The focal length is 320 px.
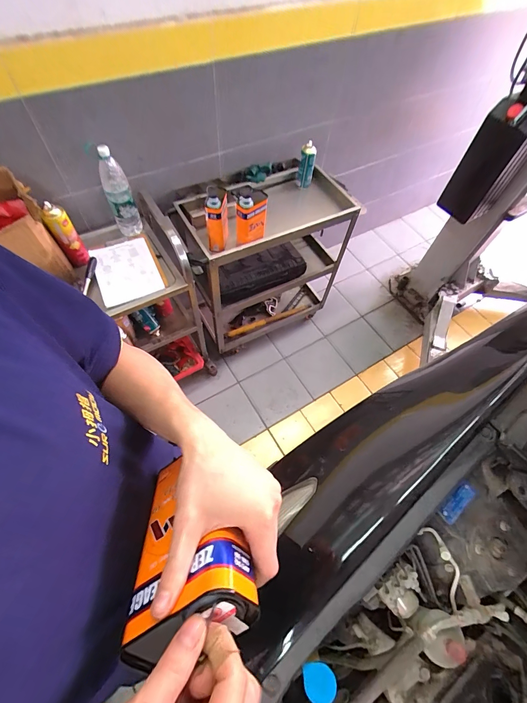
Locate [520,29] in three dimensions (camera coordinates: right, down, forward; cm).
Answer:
(117.3, -147.1, 144.2)

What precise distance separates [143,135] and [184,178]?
0.208 metres

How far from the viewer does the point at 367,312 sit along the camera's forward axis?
2144mm

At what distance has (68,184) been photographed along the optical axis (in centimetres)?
112.7

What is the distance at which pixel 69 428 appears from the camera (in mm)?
257

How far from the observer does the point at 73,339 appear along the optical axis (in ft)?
1.138

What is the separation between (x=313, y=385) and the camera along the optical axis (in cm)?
183.2

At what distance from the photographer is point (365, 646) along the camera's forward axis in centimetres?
70.4

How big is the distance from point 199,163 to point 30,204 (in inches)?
28.06

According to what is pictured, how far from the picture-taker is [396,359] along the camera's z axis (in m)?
1.937

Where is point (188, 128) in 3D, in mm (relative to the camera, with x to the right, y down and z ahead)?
(-298, -885, 1254)

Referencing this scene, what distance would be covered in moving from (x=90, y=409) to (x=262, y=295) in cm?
128.8

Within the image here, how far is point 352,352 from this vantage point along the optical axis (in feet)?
6.462

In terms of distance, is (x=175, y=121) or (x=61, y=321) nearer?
(x=61, y=321)

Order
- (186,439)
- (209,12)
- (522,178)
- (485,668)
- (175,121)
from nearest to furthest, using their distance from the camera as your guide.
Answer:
(186,439), (485,668), (209,12), (175,121), (522,178)

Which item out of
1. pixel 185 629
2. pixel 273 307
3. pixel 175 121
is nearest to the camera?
pixel 185 629

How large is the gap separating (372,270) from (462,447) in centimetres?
185.9

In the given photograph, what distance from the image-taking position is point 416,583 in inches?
26.63

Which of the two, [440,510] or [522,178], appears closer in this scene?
[440,510]

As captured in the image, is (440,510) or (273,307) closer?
(440,510)

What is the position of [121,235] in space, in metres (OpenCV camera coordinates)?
(-0.579, -0.473, 1.284)

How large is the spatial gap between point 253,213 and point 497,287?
6.047 ft

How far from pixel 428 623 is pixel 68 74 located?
5.245 feet
